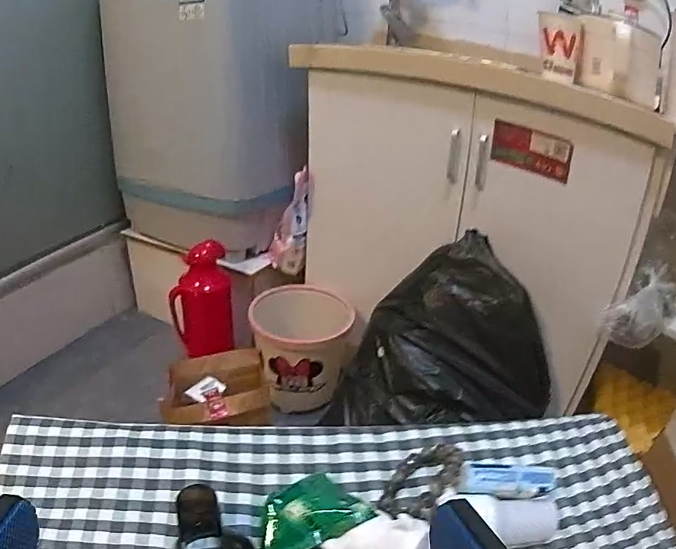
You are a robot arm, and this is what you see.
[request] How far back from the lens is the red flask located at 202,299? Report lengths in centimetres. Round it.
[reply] About 101 centimetres.
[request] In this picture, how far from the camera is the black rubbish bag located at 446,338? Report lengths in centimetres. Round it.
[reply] About 85 centimetres.
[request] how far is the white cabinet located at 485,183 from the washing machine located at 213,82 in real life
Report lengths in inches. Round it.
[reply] About 22 inches.
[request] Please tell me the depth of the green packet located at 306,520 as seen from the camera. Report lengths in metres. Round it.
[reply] About 0.27 metres.
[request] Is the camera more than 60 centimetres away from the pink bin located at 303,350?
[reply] Yes.
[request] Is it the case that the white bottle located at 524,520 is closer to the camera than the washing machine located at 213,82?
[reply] Yes.
